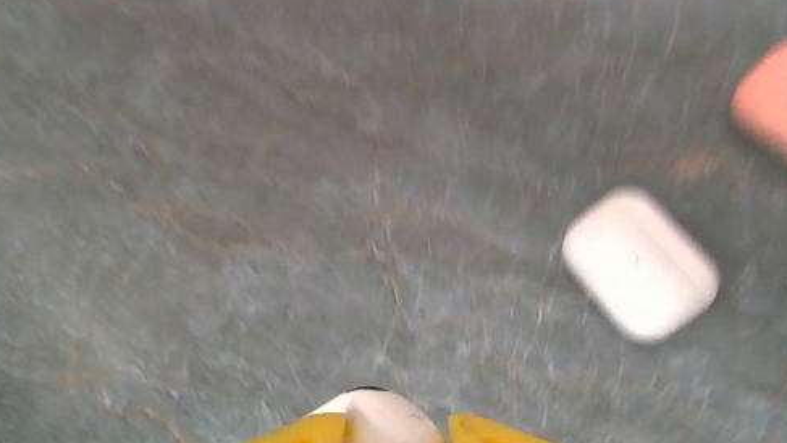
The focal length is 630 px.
Q: Right or left: which way would the white case @ (639, 265) need to move to be horizontally centred in the frame?
A: left
Q: Is the measured width of the white case @ (639, 265) below 3 in? Return a boolean.
A: true
